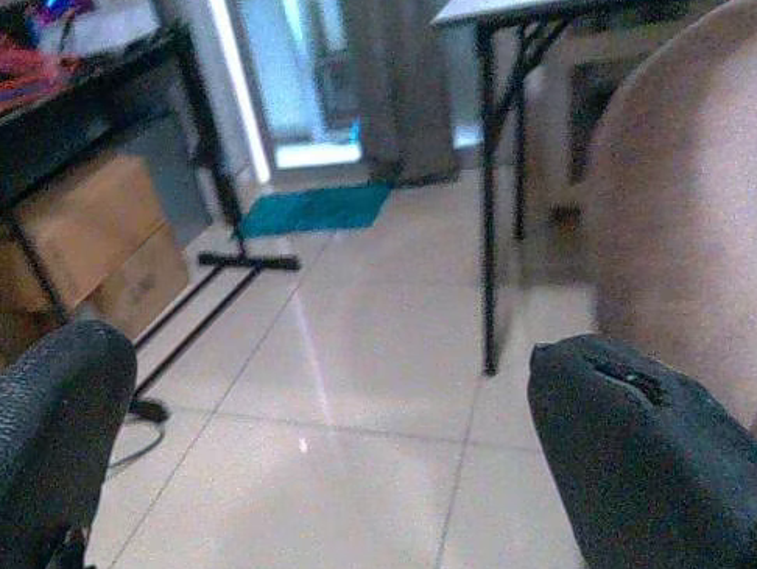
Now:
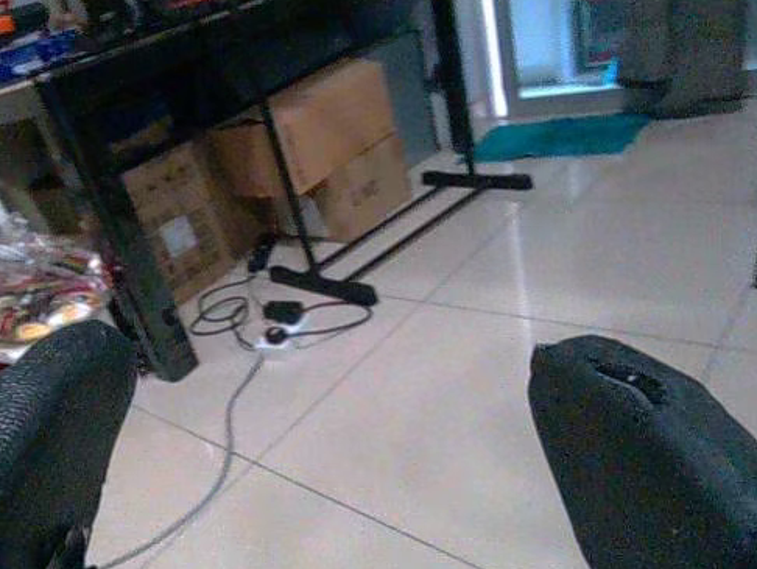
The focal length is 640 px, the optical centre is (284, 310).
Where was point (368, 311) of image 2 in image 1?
[160, 429]
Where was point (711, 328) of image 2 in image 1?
[459, 419]
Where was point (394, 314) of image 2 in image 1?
[189, 428]
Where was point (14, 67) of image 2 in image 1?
out of view
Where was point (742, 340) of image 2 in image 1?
[483, 431]
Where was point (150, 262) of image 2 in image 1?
out of view
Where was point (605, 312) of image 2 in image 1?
[375, 410]
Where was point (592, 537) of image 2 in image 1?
on the gripper
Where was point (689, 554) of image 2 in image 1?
on the gripper
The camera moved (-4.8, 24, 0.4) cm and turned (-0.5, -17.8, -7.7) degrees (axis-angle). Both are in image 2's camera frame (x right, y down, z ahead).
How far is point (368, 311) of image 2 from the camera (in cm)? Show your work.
Same point in image 1: (160, 429)
Lens distortion: small
With the camera's turn undone = (160, 429) rotated by (0.5, 17.8, 7.7) degrees = (346, 417)
Disparity in y = 417 - 311 = 106 px
Pixels from centre = 417 - 310 = 107 px
Depth = (focal length · move down - pixels from centre · move ahead) / disparity = (640 · 24 - 107 · 0.4) / 106 = (15360 - 42.8) / 106 = 15317.2 / 106 = 144.5 cm
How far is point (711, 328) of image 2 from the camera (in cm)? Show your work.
Same point in image 1: (459, 419)
Lens distortion: small
With the camera's turn undone = (459, 419) rotated by (0.5, 17.8, 7.7) degrees = (680, 469)
Disparity in y = 469 - 328 = 141 px
Pixels from centre = 469 - 310 = 159 px
Depth = (focal length · move down - pixels from centre · move ahead) / disparity = (640 · 24 - 159 · 0.4) / 141 = (15360 - 63.6) / 141 = 15296.4 / 141 = 108.5 cm
